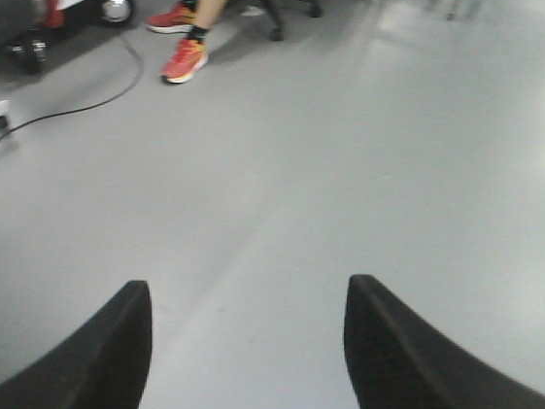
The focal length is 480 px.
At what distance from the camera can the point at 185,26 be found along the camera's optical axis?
2082 mm

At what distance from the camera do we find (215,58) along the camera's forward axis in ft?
6.50

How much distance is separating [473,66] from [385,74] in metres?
0.43

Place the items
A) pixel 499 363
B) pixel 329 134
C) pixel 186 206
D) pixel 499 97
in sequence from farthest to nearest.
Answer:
1. pixel 499 97
2. pixel 329 134
3. pixel 186 206
4. pixel 499 363

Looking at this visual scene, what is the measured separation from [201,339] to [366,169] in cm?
80.0

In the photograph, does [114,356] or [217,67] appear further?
[217,67]

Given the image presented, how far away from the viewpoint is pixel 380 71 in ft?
6.77

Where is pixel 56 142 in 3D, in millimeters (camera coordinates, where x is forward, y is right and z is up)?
(1517, -700, 202)

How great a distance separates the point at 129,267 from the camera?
0.98 m

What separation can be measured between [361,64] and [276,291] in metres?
1.26

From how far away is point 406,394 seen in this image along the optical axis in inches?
3.38

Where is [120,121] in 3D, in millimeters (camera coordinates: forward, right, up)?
(1620, -524, 285)

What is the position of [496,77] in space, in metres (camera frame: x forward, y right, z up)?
(2.129, 0.975, 0.556)

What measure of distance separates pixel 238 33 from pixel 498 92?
1.15 meters

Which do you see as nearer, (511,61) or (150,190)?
(150,190)

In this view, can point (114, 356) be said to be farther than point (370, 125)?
No

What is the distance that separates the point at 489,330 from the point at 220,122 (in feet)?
3.41

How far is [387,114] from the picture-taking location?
6.049 ft

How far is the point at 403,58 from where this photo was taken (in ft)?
7.11

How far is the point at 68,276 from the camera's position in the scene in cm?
119.2

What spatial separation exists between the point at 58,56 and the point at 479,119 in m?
1.65

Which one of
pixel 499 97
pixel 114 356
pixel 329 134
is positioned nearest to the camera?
pixel 114 356

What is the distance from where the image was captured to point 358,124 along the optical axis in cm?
176.8
